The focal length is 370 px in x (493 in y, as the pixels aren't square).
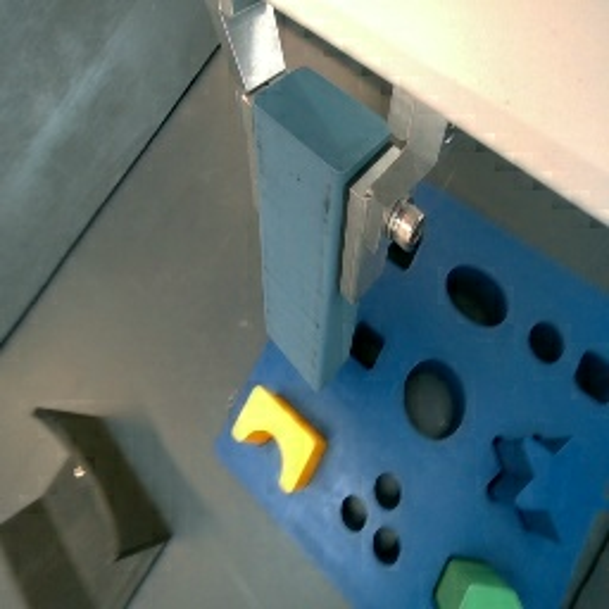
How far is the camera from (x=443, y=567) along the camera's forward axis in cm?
24.1

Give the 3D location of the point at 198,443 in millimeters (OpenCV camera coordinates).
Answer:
(-92, 97, 345)

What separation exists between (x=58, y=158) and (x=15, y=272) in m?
0.106

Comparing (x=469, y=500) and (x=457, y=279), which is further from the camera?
(x=457, y=279)

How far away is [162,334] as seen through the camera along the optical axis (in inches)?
14.84

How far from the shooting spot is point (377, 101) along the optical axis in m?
0.384

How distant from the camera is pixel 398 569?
9.67 inches

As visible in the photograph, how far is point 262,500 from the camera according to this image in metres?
0.273

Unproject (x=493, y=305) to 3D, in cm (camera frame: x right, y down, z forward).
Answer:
(15.5, 0.1, 29.1)

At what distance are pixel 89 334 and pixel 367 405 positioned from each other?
0.302 metres

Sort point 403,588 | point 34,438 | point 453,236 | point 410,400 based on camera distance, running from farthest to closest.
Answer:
1. point 34,438
2. point 410,400
3. point 453,236
4. point 403,588

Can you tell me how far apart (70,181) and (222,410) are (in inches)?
10.31

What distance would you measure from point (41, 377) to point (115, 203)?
0.535 ft

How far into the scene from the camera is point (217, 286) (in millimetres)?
376

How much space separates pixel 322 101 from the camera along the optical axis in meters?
0.121

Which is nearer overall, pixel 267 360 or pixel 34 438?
pixel 267 360

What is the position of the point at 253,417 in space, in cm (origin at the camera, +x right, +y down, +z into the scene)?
(-2.8, 5.4, 23.7)

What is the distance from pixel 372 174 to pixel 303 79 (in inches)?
1.55

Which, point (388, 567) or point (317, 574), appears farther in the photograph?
point (317, 574)

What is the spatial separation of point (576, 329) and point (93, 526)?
1.366 ft

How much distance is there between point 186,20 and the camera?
42.6 cm

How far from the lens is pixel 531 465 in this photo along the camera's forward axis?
0.654 feet

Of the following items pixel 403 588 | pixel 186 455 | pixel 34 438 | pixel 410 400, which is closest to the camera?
pixel 403 588
